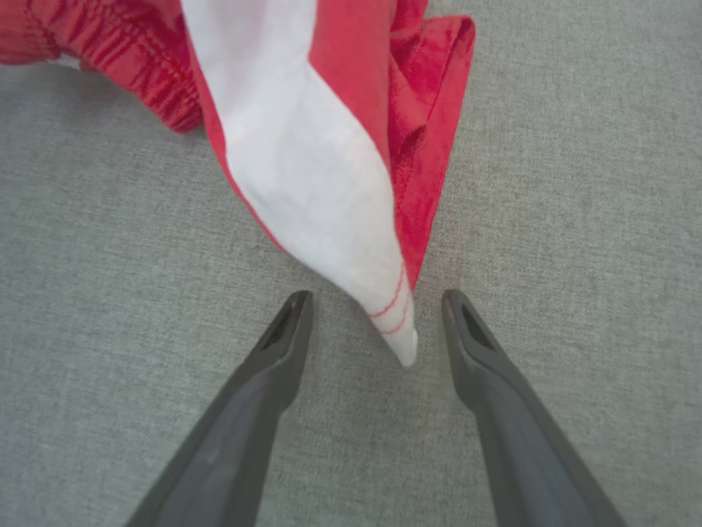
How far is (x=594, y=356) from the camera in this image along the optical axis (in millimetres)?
100

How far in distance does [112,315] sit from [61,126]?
8.1cm

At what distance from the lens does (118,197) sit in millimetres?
130

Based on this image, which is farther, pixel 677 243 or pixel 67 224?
pixel 67 224

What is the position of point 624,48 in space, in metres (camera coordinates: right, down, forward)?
(0.114, -0.090, 0.136)

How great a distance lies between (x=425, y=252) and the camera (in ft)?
0.373

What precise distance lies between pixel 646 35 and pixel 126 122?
0.711ft

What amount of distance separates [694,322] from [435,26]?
0.136 metres

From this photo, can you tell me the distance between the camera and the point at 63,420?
11.4cm

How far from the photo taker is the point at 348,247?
0.256 feet

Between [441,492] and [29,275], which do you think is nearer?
[441,492]

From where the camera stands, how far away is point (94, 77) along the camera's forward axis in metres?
0.149

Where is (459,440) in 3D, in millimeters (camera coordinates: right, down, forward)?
(30, 50, 98)

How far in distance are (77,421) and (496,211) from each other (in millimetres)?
146

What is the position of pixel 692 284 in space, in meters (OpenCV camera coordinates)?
(0.108, 0.007, 0.101)

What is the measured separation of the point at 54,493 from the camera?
110 mm

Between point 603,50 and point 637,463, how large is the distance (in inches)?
6.06

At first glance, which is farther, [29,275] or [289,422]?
[29,275]

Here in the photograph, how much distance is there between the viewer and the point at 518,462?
2.33 inches

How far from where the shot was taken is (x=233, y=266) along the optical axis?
0.118 m

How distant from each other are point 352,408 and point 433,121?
9.8 centimetres
